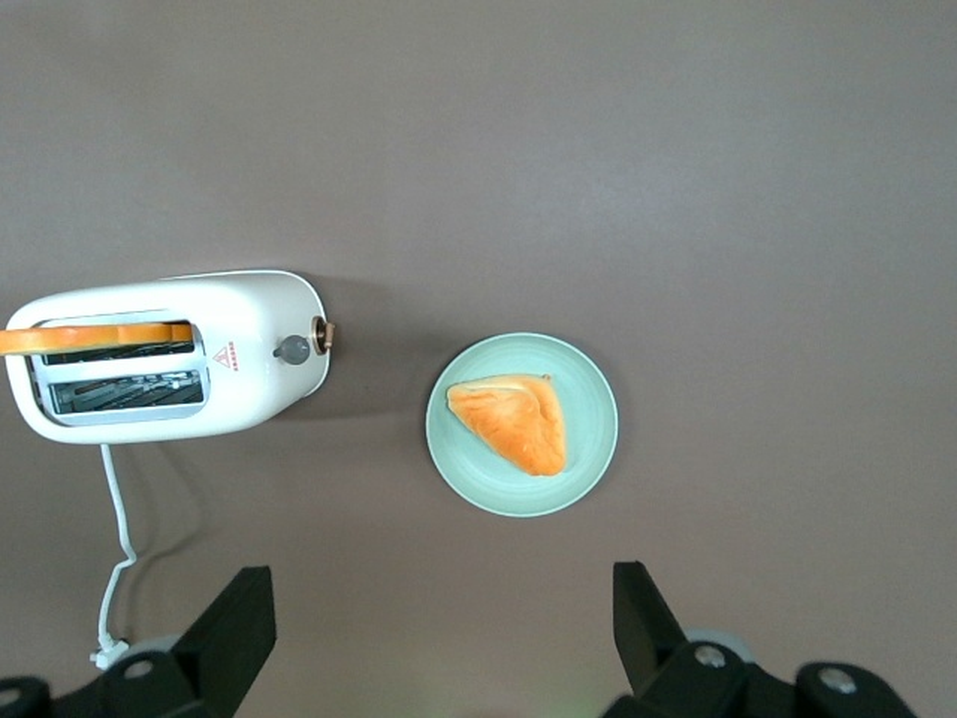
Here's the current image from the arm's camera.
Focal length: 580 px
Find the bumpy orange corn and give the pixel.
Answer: This photo doesn't show any bumpy orange corn.
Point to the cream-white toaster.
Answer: x=245, y=391
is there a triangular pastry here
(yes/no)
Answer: yes
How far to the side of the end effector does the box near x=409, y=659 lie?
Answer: I'd need a view that shows the box, and this one doesn't.
